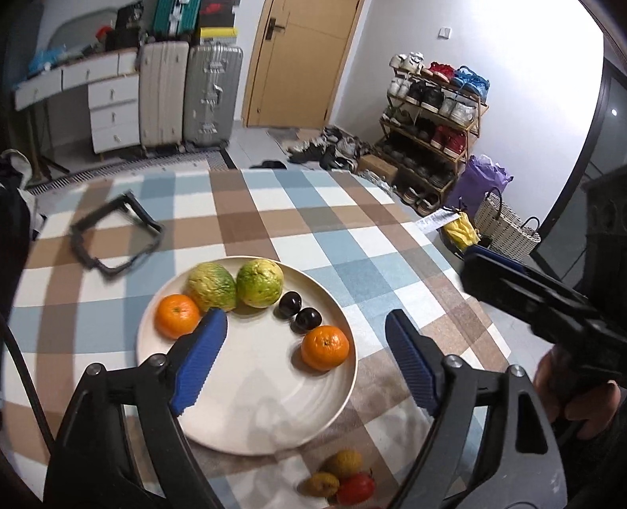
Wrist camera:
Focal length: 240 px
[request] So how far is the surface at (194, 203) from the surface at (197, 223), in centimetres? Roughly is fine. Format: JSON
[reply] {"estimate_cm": 5}
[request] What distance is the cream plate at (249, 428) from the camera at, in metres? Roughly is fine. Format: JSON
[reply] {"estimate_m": 0.16}
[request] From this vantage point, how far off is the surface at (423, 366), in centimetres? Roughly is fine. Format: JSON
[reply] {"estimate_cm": 8}
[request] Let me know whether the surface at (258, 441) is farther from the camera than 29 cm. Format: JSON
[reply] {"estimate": false}
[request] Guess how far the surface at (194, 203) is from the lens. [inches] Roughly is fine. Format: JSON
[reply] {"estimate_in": 13}
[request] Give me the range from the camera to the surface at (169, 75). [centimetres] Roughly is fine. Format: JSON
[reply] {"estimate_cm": 94}
